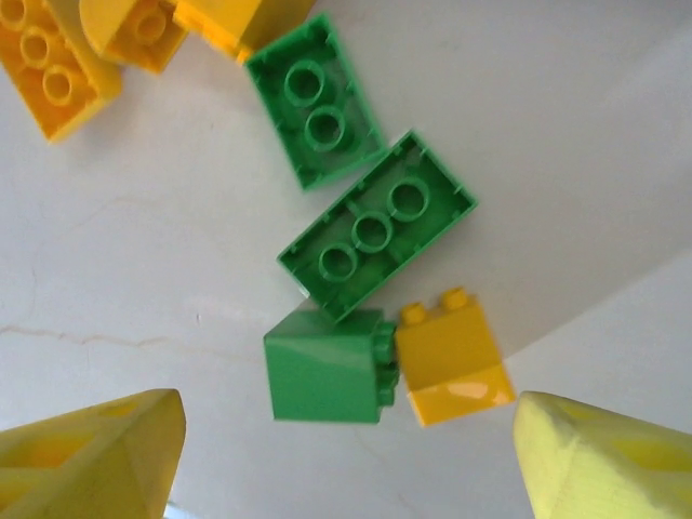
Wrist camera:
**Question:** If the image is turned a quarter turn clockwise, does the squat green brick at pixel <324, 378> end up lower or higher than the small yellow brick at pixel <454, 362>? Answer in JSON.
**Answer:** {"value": "higher"}

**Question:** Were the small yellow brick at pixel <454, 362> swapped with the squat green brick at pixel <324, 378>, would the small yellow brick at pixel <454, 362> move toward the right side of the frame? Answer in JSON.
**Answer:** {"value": "no"}

